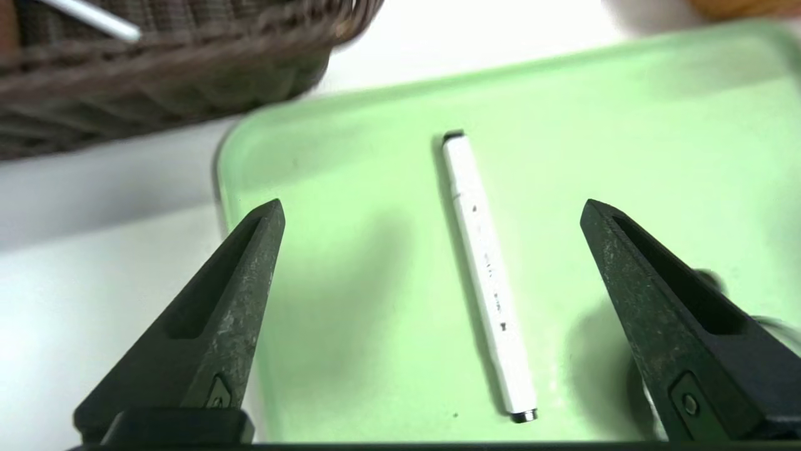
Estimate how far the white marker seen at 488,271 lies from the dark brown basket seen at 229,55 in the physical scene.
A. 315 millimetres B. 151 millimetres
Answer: B
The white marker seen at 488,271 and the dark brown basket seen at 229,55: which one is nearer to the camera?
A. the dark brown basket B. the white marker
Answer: A
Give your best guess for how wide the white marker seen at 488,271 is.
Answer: 17 millimetres
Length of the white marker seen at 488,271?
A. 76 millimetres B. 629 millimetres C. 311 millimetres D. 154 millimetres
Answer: D
